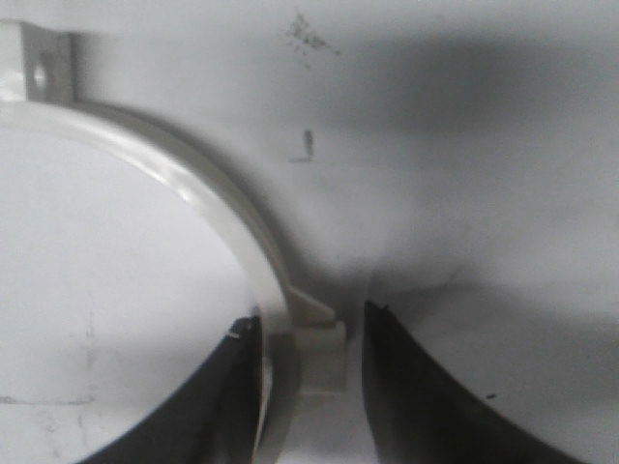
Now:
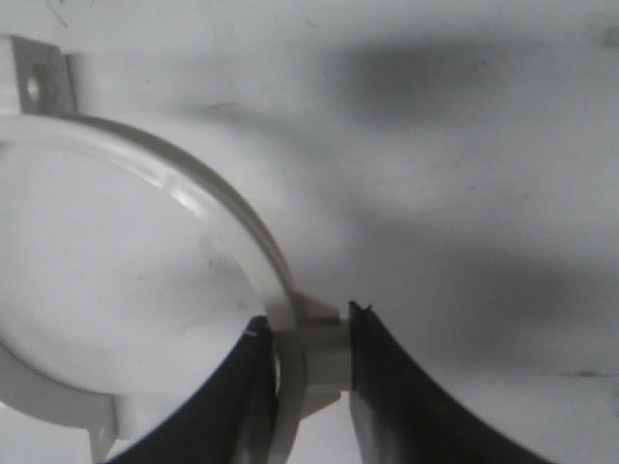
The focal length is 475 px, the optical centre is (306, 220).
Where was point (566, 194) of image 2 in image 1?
out of view
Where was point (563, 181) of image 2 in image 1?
out of view
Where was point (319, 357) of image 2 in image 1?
moved
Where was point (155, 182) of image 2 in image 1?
moved
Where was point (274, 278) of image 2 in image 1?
moved
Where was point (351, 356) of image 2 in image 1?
on the gripper
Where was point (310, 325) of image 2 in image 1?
moved
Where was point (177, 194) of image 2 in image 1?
moved
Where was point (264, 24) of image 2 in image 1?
out of view
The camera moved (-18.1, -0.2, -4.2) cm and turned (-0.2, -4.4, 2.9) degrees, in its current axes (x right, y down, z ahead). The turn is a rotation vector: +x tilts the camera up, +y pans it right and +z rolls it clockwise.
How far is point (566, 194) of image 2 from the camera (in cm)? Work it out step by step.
In image 1: out of view, so can't triangulate
Depth by eye ≈ 17.2 cm
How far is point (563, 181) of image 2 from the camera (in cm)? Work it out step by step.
In image 1: out of view, so can't triangulate
Depth by eye ≈ 17.1 cm
